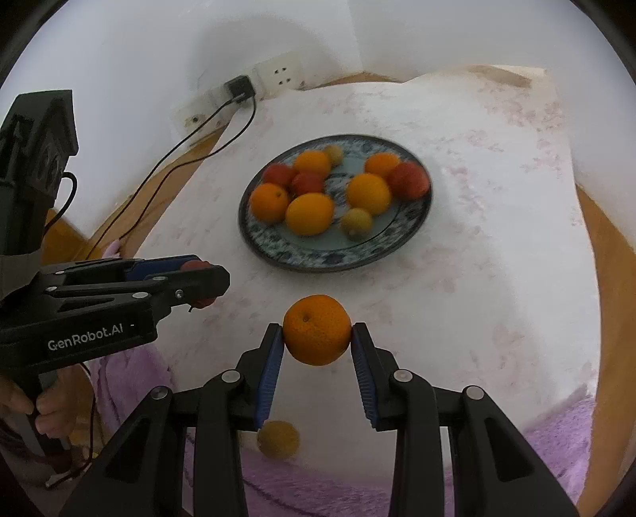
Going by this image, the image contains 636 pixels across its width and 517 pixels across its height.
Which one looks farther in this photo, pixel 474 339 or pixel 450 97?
pixel 450 97

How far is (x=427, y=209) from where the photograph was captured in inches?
6.66

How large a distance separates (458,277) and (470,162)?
0.487 feet

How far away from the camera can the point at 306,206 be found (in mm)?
182

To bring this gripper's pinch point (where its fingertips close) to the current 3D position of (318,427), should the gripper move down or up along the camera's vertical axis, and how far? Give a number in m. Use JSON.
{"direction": "down", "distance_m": 0.064}

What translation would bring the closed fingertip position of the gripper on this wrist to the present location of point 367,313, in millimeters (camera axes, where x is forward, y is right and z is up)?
(32, 32, 5)

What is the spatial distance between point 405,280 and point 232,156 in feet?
0.98

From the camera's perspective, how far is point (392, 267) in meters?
0.17

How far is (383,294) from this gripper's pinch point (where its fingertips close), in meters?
0.06

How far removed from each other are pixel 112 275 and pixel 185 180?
0.27 m

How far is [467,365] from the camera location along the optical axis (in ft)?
0.41

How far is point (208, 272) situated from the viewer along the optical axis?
0.13 meters

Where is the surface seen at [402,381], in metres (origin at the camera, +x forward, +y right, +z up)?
(0.074, 0.028, -0.039)

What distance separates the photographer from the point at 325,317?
0.361ft

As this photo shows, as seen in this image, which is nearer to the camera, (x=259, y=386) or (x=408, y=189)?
(x=259, y=386)

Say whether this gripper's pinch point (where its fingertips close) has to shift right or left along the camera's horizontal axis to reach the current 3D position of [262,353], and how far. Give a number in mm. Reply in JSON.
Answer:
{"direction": "left", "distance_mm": 24}

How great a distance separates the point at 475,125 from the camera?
0.24 metres

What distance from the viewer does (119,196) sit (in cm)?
37.6

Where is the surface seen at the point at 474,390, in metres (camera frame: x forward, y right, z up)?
(0.065, 0.054, -0.043)

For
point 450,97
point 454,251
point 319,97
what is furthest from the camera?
point 319,97

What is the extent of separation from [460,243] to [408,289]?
0.06 metres

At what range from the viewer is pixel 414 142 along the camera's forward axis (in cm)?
24.6

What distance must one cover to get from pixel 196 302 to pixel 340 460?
5.05 inches

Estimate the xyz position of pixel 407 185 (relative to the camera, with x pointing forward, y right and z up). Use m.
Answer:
(0.170, 0.066, 0.062)

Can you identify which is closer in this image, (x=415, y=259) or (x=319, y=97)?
(x=415, y=259)

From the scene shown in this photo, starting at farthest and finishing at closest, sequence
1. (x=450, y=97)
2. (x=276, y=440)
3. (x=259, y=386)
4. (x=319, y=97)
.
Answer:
(x=319, y=97) > (x=450, y=97) > (x=276, y=440) > (x=259, y=386)

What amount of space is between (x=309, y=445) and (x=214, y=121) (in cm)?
50.7
